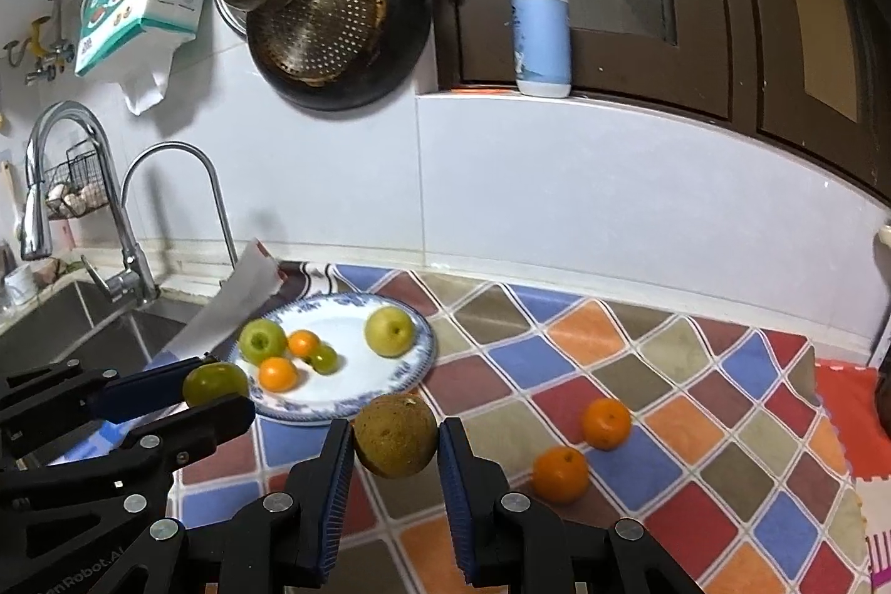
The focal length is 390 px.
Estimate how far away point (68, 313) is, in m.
0.611
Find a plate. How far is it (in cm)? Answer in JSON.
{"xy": [321, 402], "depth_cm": 33.7}
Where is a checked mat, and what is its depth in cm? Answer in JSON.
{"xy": [672, 396], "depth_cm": 30.4}
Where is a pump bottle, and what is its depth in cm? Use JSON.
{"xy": [542, 20], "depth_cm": 27.1}
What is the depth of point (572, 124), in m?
0.318
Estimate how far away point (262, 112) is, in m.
0.431
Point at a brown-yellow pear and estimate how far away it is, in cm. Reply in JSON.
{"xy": [396, 437], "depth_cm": 10.9}
